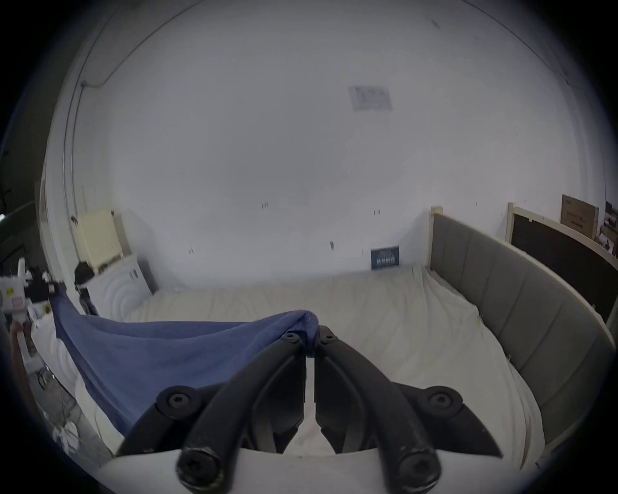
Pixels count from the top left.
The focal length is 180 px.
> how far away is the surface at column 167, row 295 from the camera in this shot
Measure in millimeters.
1061mm
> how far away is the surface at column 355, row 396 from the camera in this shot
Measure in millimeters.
50mm
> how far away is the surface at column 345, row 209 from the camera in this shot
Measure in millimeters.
965mm
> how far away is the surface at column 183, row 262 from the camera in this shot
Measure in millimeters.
1186mm
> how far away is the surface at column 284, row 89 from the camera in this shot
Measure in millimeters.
750mm
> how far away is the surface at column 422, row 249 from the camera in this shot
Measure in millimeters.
996mm
